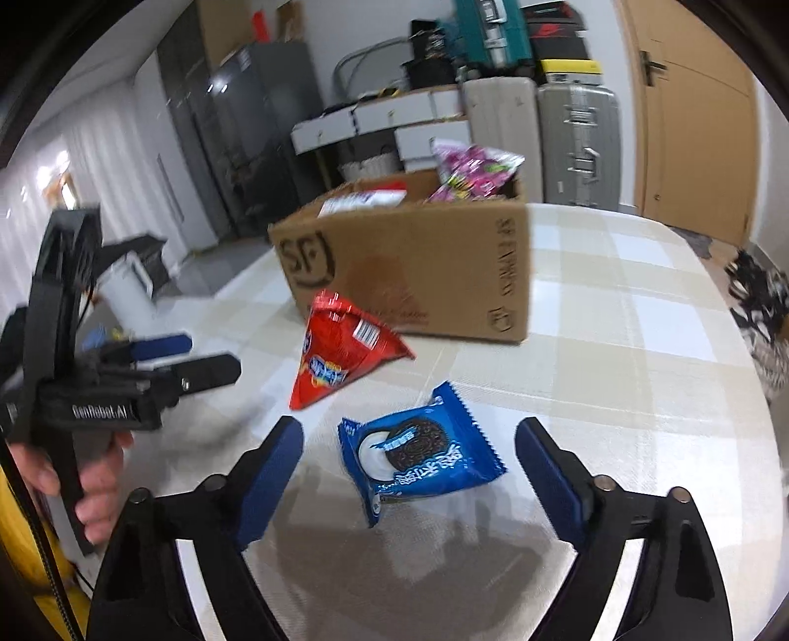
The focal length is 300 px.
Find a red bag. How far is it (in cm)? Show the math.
Pixel: (340, 355)
Opposite edges: (314, 298), (352, 382)
Apparent size = √((352 − 314)² + (382 − 298)²) = 92 px
Real size ≈ 6.5 cm
Distance = focal length × real size ÷ apparent size = 300 × 6.5 ÷ 92 = 21.2 cm
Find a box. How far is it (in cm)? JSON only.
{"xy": [419, 267], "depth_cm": 18.8}
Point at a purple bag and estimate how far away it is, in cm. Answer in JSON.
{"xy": [474, 170], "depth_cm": 23.9}
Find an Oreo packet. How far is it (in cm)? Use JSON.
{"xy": [419, 454], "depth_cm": 14.9}
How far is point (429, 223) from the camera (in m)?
0.17
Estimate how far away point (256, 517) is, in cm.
6.6
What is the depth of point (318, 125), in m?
1.20
